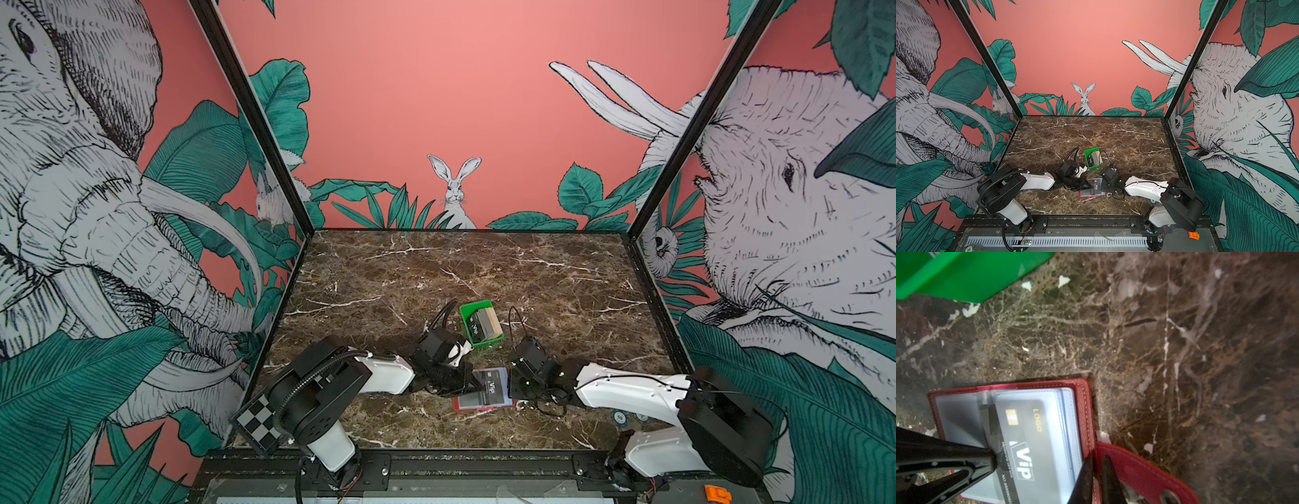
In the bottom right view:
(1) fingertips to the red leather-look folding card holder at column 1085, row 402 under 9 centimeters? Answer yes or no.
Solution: Yes
